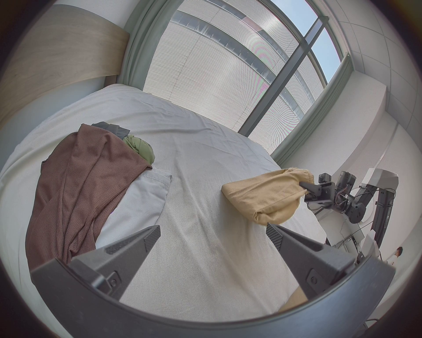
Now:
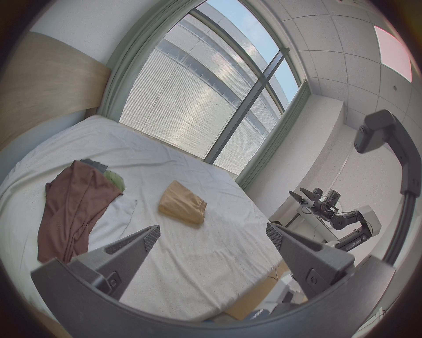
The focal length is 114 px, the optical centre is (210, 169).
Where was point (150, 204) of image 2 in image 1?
[190, 182]
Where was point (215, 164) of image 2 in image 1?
[250, 139]
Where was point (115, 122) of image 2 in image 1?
[139, 89]
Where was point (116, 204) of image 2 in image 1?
[141, 183]
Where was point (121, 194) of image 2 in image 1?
[149, 167]
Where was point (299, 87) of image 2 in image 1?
[341, 61]
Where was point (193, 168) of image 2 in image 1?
[231, 139]
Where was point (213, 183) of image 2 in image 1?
[254, 157]
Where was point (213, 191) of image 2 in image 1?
[256, 166]
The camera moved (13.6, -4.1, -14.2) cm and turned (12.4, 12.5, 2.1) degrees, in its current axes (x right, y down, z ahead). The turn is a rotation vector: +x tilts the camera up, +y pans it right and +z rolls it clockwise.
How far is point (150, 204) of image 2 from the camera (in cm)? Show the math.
Match in image 1: (190, 182)
Lens distortion: too large to triangulate
Estimated depth ≈ 48.3 cm
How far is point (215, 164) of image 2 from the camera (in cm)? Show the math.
Match in image 1: (250, 139)
Lens distortion: small
With the camera's turn undone = (250, 139) rotated by (-12.4, -12.5, -2.1) degrees = (222, 164)
Disparity in x = 222 - 215 = 7 px, too small to triangulate
Estimated depth ≈ 186.2 cm
